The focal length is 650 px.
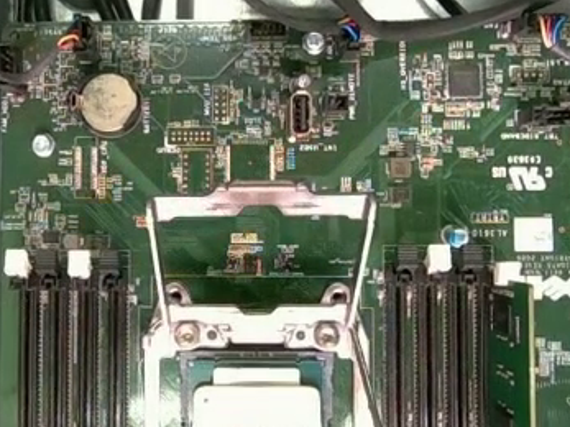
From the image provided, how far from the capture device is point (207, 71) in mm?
224

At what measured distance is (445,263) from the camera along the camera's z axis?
0.688 feet

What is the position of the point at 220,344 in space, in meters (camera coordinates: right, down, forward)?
(-0.022, 0.043, 0.218)

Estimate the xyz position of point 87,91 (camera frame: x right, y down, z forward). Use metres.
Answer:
(-0.067, -0.042, 0.215)

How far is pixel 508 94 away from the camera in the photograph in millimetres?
231

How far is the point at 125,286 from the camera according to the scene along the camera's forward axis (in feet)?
0.720

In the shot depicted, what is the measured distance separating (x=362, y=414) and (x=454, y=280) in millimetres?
55

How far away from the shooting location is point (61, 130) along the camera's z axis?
22.0cm

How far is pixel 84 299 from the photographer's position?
0.216m

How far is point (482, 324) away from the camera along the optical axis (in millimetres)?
222

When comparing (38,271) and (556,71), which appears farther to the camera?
(556,71)

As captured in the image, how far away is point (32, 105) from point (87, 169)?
0.100ft

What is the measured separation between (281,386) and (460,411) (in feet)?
0.199

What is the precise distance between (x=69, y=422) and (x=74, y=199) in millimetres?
76

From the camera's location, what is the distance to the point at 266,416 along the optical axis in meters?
0.215

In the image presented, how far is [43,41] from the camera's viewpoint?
0.721 feet

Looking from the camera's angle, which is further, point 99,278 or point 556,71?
point 556,71

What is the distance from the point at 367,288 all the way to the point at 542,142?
0.079 meters

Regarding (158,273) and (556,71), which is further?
(556,71)

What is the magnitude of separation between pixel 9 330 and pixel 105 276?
0.134ft

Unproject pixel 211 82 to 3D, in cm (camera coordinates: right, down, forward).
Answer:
(-2.6, -4.6, 22.4)
